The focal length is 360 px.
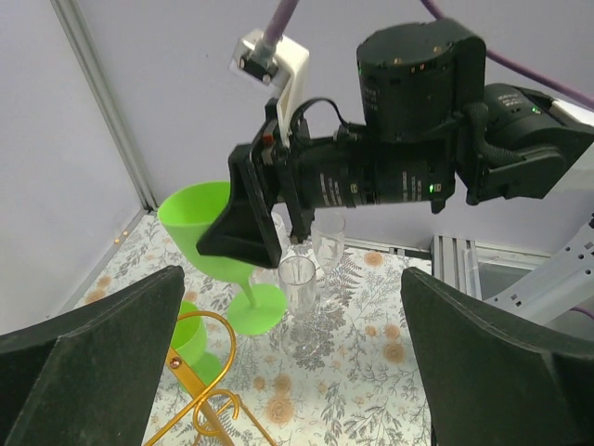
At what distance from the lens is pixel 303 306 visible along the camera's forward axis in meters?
0.658

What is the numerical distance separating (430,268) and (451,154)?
0.568m

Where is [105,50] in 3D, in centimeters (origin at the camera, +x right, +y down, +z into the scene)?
(-37.8, -34.5, 69.6)

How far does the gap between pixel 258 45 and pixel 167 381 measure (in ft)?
1.906

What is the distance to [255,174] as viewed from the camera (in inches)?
9.39

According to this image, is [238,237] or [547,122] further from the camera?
[238,237]

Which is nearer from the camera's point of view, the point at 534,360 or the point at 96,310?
the point at 534,360

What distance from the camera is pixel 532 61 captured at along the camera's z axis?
1.751 ft

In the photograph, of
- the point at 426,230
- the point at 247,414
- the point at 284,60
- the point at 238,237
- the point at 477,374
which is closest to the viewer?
the point at 477,374

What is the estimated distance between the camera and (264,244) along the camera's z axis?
0.287m

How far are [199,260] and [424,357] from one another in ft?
0.840

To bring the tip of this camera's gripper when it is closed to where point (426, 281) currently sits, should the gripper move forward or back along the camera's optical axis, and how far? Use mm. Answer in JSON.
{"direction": "back", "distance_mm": 24}

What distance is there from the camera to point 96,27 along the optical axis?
2.185 ft

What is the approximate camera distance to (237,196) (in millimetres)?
260

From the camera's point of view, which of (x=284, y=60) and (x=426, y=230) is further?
(x=426, y=230)

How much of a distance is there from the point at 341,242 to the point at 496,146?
0.377 metres

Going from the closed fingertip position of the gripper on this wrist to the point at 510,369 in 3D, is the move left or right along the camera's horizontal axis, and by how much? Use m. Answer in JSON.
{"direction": "right", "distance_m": 0.048}

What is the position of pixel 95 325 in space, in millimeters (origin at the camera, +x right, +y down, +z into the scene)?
(-49, 23, 86)

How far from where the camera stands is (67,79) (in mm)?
680

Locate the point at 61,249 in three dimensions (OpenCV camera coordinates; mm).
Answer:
(-483, 44, 727)

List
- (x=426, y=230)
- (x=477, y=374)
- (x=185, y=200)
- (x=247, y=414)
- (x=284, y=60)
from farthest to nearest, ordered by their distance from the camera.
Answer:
(x=426, y=230), (x=247, y=414), (x=185, y=200), (x=284, y=60), (x=477, y=374)

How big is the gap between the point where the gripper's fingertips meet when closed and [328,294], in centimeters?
59.7

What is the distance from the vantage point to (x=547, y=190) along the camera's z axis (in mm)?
252

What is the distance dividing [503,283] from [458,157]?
23.34 inches

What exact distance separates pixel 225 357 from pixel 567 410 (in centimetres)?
64.2

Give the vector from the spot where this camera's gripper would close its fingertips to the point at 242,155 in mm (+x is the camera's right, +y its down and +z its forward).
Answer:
(-33, -65, 85)

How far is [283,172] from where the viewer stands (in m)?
0.254
